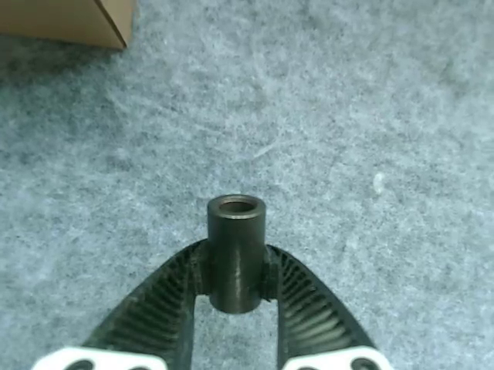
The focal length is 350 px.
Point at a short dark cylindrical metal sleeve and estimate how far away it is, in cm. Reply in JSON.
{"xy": [235, 216], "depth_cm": 10.2}
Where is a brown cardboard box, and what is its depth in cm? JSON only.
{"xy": [93, 22], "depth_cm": 13.0}
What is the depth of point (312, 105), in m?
0.16
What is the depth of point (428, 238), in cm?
16.1
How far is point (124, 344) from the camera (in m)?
0.08
